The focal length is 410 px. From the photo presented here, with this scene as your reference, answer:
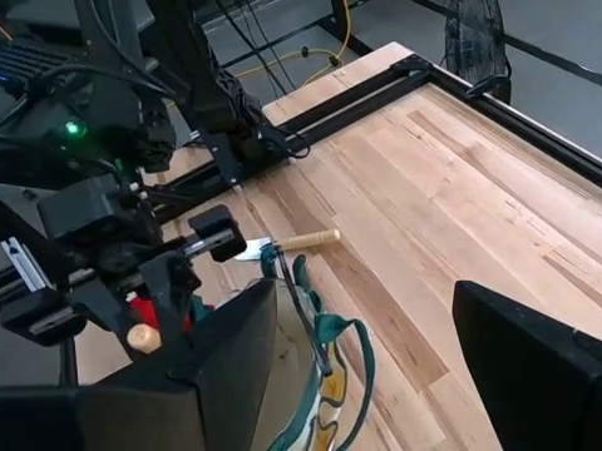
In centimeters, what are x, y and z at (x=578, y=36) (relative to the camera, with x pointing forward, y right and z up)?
(218.2, 159.6, 108.7)

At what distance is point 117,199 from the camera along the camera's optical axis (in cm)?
30.2

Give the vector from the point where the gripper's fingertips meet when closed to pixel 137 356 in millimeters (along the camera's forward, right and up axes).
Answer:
(186, -134, -74)

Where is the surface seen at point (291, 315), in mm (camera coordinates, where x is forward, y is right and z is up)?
(353, -7, -78)

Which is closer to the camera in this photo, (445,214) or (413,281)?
(413,281)

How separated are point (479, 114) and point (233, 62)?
8.543ft

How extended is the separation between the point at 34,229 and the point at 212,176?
0.921 ft

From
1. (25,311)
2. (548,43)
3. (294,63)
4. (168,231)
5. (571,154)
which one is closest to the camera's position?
(25,311)

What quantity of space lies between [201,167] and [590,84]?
2.11 m

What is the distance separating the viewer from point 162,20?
0.53 m

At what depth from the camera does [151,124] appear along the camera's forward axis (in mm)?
403

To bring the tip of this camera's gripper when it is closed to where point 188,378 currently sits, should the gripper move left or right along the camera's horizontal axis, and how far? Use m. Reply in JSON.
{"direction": "left", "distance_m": 0.036}

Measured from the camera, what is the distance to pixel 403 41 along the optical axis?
2.57 metres

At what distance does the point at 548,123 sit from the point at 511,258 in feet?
5.63

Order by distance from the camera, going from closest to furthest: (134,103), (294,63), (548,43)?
(134,103) < (548,43) < (294,63)

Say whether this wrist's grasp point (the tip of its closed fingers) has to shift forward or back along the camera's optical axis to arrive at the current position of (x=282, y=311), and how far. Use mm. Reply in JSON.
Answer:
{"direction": "forward", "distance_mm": 252}

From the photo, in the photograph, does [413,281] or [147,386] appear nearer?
[147,386]

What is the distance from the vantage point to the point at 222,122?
2.170ft

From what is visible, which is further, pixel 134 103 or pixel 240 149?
pixel 240 149

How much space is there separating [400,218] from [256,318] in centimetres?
51.5

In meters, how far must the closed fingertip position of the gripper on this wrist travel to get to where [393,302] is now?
0.41

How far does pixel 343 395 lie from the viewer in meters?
0.36

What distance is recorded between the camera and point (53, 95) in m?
0.35

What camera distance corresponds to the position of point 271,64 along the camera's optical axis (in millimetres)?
2836

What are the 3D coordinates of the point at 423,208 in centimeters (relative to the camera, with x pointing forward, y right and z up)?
(57.6, 17.8, 2.5)

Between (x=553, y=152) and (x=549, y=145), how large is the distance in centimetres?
1.1

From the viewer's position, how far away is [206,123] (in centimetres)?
66.2
